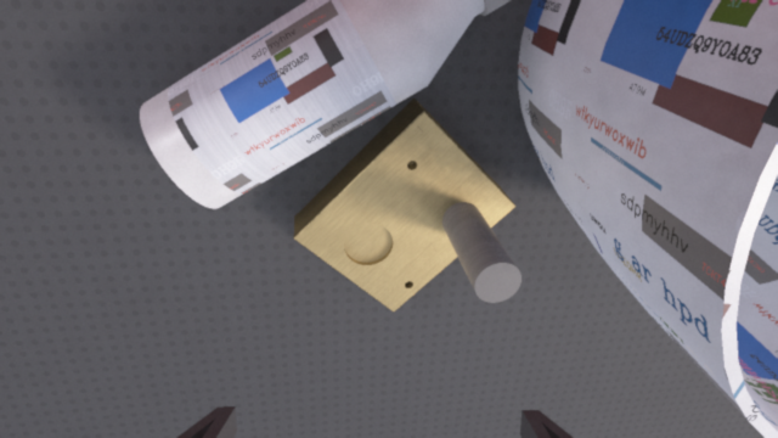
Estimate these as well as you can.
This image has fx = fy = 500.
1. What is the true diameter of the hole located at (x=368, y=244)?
3 cm
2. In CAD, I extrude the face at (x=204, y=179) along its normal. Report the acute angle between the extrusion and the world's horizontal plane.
75°
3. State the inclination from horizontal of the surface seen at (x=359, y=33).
22°
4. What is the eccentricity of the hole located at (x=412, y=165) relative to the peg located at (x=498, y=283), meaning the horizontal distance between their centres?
5 cm
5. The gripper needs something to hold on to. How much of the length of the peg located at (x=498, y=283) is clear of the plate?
6 cm
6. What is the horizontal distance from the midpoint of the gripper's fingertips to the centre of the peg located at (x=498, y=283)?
8 cm
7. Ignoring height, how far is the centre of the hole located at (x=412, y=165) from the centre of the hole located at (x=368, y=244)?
5 cm
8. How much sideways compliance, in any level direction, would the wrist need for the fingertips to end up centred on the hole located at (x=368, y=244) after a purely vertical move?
6 cm
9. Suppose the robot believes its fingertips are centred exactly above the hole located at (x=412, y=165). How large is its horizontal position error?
4 cm
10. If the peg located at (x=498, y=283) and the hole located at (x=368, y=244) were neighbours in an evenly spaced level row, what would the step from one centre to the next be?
5 cm
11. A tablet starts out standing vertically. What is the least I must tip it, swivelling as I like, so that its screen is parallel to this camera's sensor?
60°
